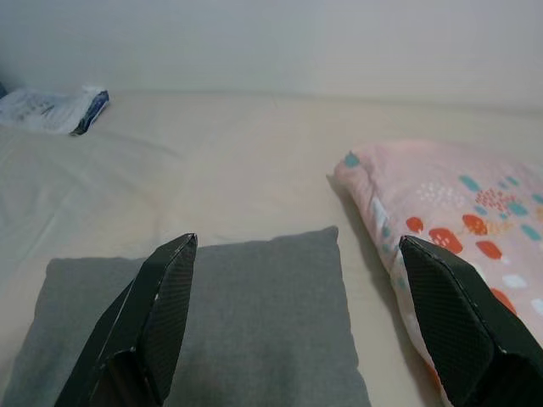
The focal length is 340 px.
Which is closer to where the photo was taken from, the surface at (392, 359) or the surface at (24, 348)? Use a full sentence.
For the surface at (392, 359) versus the surface at (24, 348), closer to the camera is the surface at (24, 348).
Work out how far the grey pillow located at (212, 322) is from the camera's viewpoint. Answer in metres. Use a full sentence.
The distance from the camera to the grey pillow located at (212, 322) is 0.362 m.
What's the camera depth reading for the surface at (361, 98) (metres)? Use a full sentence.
In this image, the depth of the surface at (361, 98) is roughly 0.904 m.
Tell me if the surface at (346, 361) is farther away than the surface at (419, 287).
yes
